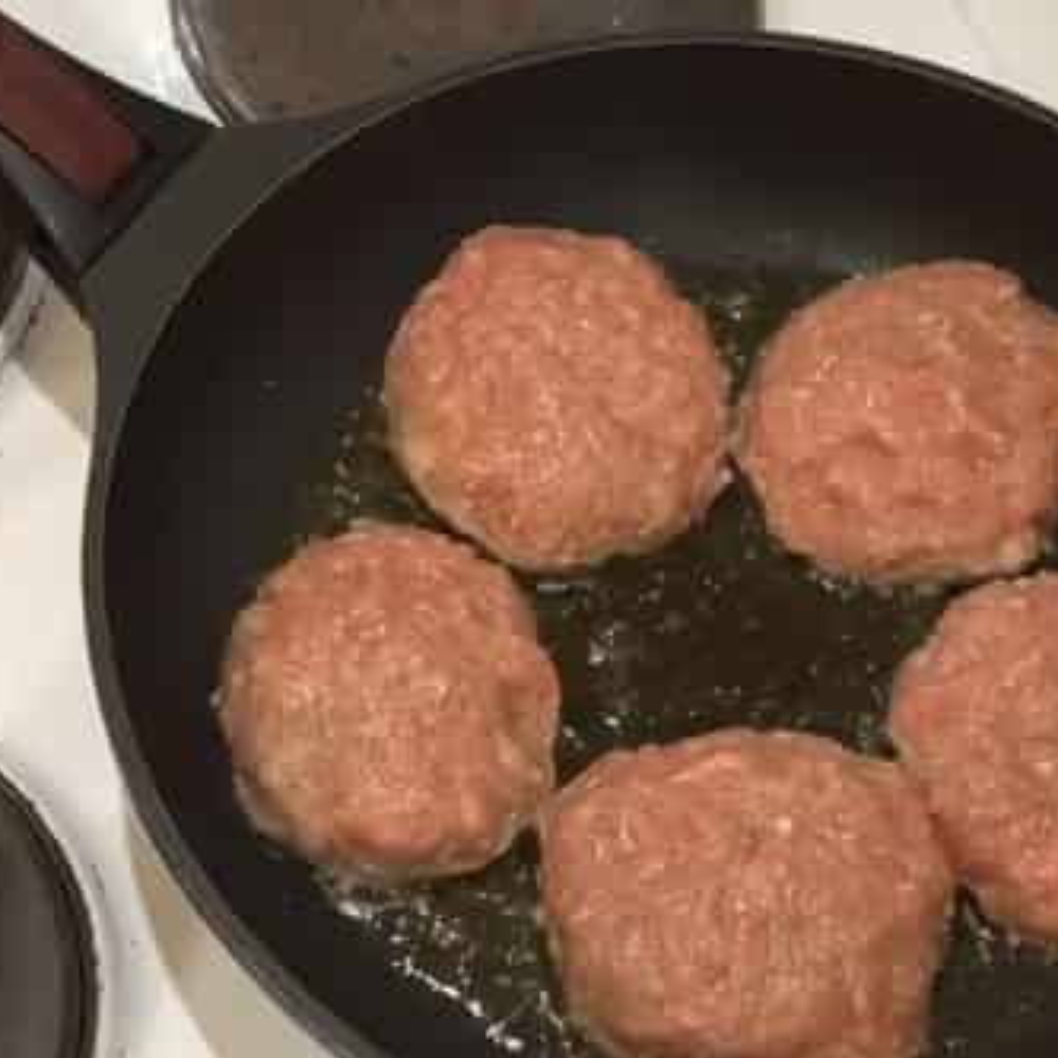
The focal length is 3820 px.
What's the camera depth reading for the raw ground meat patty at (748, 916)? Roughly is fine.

32 inches.

